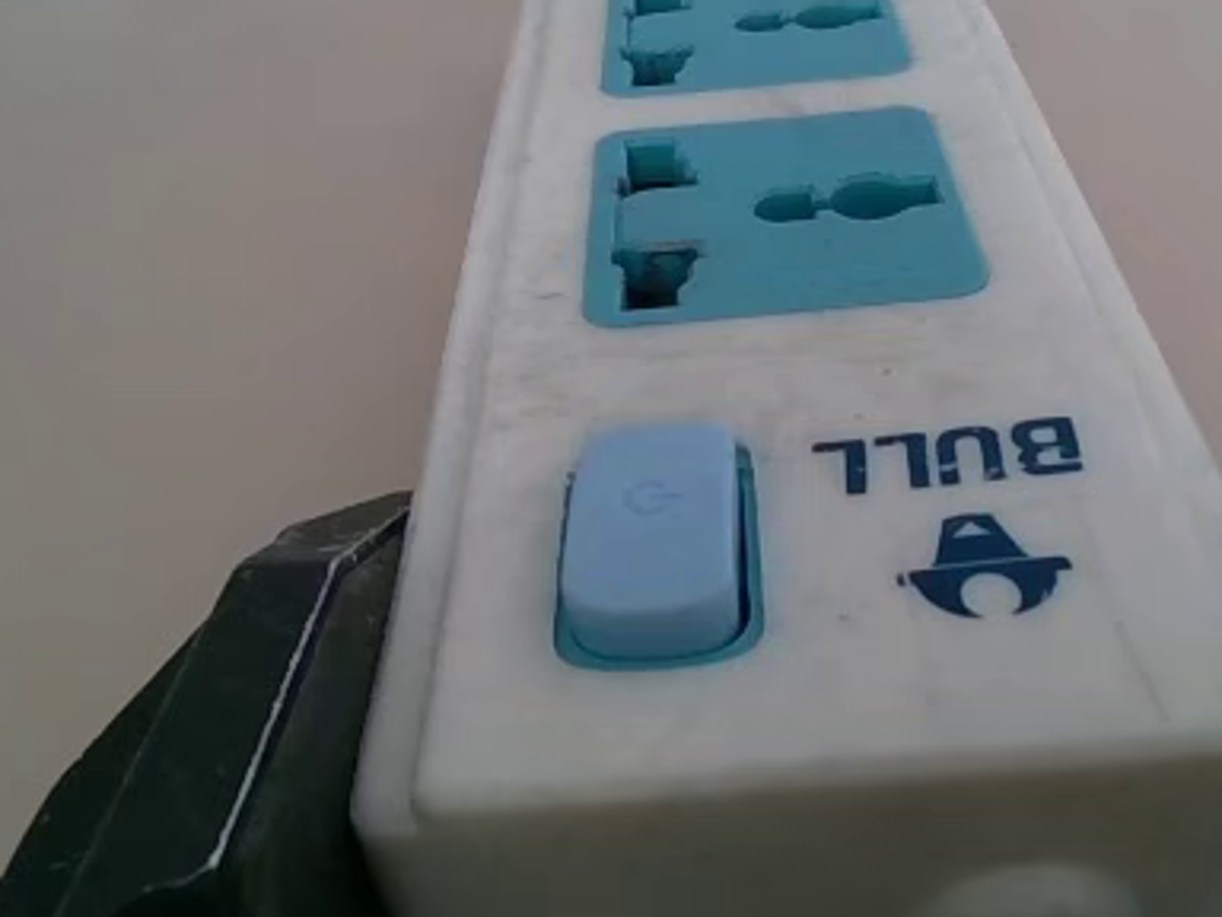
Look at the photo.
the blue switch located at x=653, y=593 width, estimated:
10 millimetres
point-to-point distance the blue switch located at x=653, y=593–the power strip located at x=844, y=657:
11 millimetres
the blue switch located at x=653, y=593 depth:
70 millimetres
